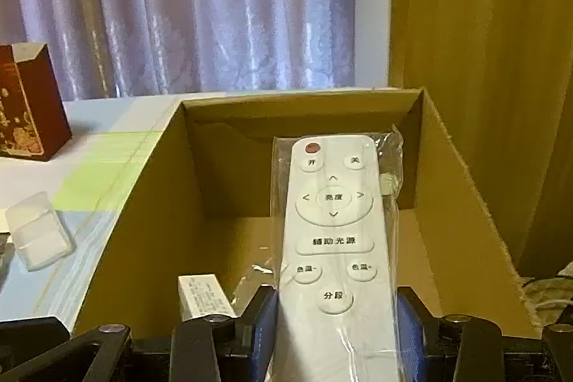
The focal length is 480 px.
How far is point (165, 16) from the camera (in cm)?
142.9
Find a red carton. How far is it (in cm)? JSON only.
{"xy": [17, 86], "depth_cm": 49.0}
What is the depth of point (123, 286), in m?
0.255
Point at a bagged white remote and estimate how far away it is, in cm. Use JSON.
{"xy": [335, 356], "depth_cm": 12.8}
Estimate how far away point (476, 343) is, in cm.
8.6
